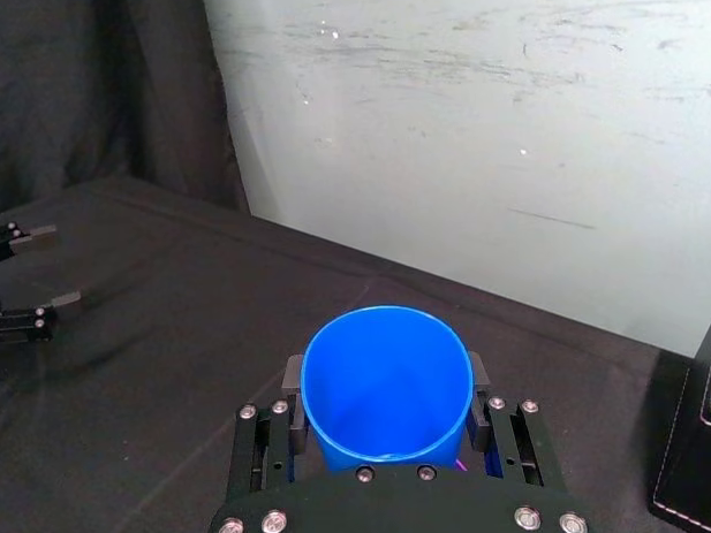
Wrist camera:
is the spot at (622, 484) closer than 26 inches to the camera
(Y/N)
Y.
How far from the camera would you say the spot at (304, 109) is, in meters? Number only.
0.840
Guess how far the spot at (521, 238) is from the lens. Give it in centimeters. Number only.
68.3
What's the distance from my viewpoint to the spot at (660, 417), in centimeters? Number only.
30.8
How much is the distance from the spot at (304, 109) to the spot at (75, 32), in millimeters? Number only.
371
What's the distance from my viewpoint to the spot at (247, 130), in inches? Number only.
38.3
